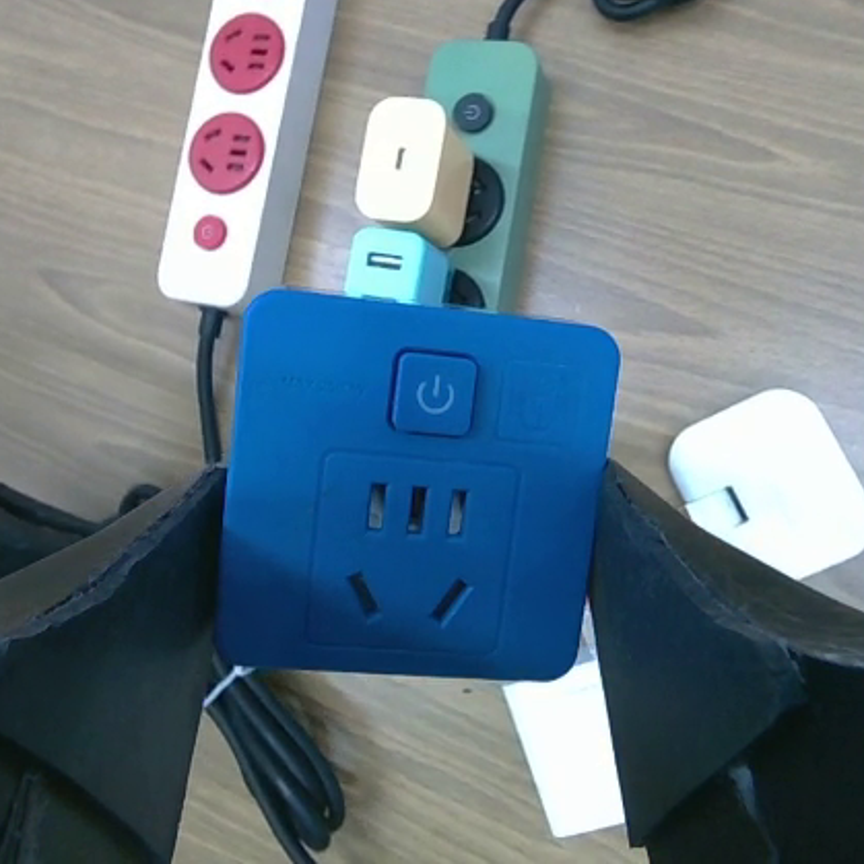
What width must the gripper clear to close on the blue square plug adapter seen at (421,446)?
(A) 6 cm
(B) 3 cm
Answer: (A)
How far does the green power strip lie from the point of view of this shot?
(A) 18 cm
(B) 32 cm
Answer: (B)
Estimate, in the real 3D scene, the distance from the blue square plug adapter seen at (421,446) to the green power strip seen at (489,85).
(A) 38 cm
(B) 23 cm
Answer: (B)
